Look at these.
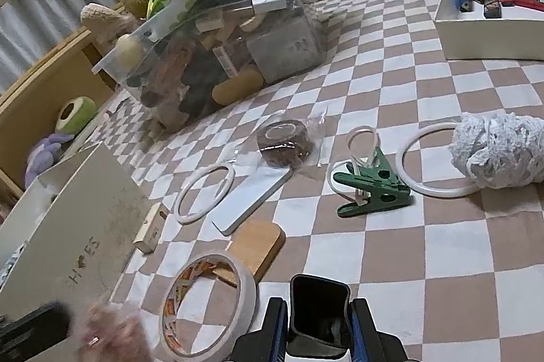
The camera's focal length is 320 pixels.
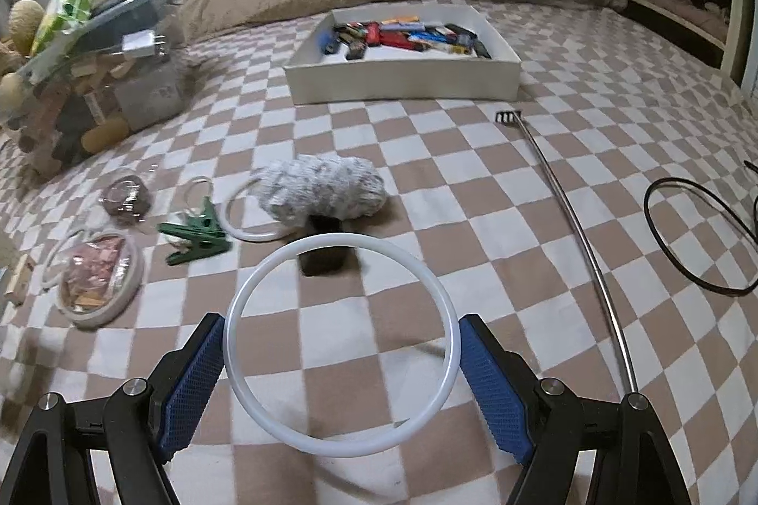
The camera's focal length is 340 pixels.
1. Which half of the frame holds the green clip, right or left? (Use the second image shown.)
left
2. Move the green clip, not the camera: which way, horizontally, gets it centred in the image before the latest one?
left
